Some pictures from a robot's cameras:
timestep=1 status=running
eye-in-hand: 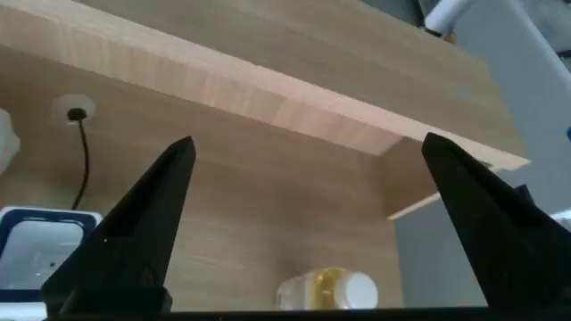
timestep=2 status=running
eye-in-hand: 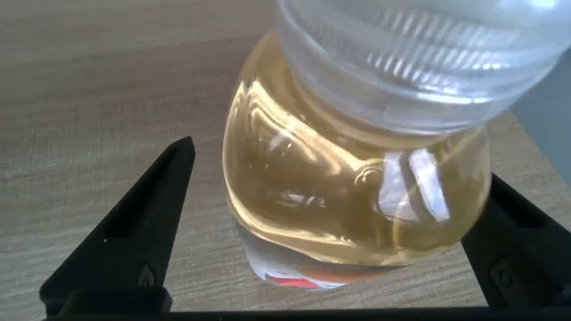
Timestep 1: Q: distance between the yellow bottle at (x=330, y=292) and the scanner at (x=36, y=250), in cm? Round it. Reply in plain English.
They're about 31cm apart.
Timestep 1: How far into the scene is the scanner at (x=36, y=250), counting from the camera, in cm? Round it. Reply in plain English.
Around 30cm.
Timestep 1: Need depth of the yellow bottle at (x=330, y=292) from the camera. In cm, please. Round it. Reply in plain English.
The yellow bottle at (x=330, y=292) sits about 30cm away.
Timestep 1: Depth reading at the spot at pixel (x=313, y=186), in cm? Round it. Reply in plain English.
About 55cm.
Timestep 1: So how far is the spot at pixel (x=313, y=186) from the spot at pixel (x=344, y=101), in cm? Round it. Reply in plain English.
My estimate is 28cm.
